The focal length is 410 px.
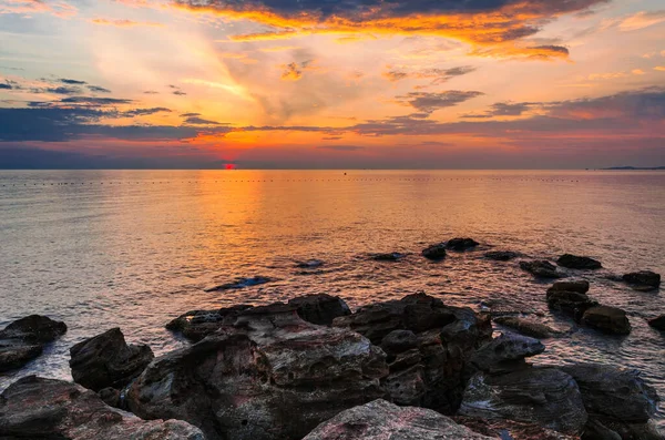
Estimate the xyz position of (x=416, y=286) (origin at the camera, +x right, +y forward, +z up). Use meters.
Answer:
(9.25, 44.81, -7.35)

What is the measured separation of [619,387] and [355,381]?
43.5 ft

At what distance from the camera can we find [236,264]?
5625 cm

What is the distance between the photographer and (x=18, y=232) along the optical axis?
7831 cm

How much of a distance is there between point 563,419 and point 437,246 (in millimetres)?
44568

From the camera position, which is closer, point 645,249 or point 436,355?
point 436,355

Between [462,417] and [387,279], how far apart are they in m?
34.7

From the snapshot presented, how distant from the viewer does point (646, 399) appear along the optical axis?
19.5 metres

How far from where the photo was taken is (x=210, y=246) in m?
68.4

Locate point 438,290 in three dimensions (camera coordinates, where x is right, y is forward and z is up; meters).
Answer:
(11.29, 43.25, -7.57)

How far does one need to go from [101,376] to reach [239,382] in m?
11.8

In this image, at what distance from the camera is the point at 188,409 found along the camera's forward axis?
15898mm

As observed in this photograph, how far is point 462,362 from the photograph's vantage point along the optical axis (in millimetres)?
21594

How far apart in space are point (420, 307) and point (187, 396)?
15.1 meters

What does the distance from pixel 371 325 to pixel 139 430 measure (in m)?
15.2

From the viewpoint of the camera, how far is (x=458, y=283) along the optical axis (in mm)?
46438

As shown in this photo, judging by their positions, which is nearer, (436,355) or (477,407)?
(477,407)

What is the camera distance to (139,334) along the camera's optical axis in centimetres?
3262

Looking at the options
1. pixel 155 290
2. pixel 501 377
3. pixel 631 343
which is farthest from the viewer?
pixel 155 290

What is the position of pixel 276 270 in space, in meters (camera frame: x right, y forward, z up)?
(-7.21, 52.19, -6.56)

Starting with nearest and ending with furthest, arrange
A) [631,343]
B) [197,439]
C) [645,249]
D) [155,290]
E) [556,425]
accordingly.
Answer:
[197,439] → [556,425] → [631,343] → [155,290] → [645,249]

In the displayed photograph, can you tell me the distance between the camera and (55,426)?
44.2 ft

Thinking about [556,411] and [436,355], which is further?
[436,355]
